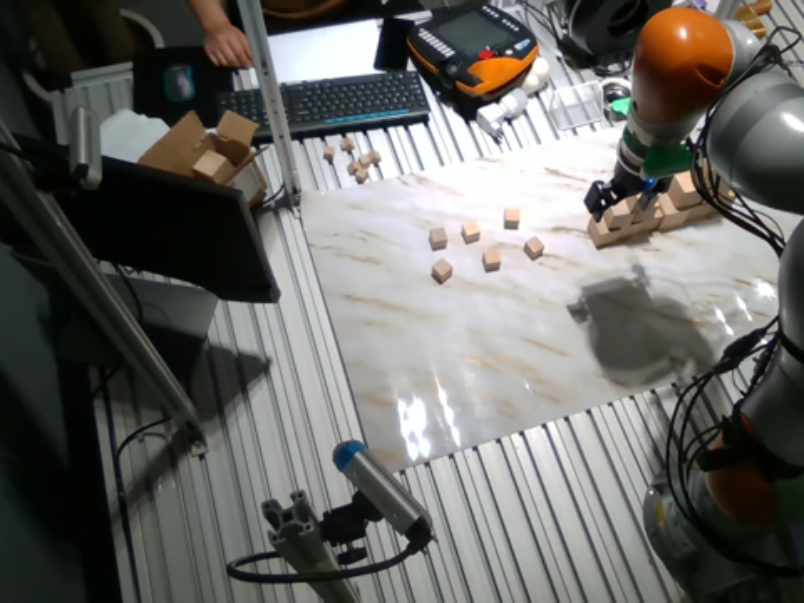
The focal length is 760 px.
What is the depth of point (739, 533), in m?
0.99
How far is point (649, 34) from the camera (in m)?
0.97
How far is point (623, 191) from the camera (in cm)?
125.2
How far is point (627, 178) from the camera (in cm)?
120.4
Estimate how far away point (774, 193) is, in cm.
84.8
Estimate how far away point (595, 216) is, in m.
1.31
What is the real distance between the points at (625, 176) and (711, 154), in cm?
30.5
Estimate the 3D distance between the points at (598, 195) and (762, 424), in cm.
48.0
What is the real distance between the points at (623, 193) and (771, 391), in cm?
46.5
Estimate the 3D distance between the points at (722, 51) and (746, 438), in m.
0.49
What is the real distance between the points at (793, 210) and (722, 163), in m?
0.10
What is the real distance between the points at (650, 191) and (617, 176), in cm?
8.2
